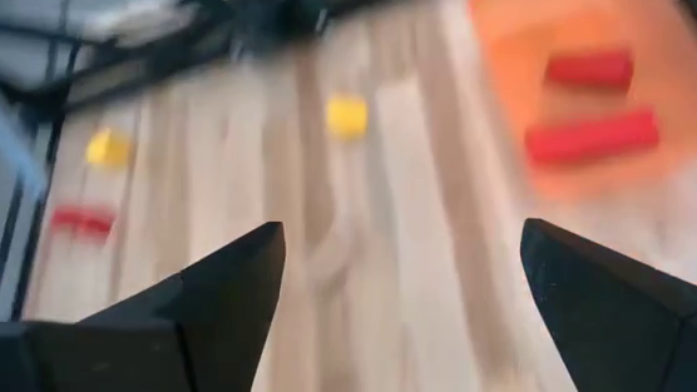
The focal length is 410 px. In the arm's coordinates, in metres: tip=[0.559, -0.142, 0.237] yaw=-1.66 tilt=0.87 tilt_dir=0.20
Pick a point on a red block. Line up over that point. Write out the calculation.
Red block: at (581, 140)
Spot straight below the gripper: (477, 323)
Offset right in the picture ≈ 0.096 m
Offset up in the picture ≈ 0.127 m
Picture right, in the arm's axes = (cos(yaw), sin(yaw)) = (cos(-1.66), sin(-1.66)) = (-0.089, -0.996)
Picture up, in the arm's axes = (-sin(yaw), cos(yaw)) = (0.996, -0.089)
Move = offset right × picture right + offset up × picture up = 0.096 × (-0.089, -0.996) + 0.127 × (0.996, -0.089) = (0.118, -0.107) m
Goal = tip + move = (0.559, -0.142) + (0.118, -0.107) = (0.677, -0.249) m
Length of the move = √(0.118² + (-0.107)²) = 0.159 m
Lined up to begin with (within 0.02 m)? 0.159 ≥ 0.02, so no
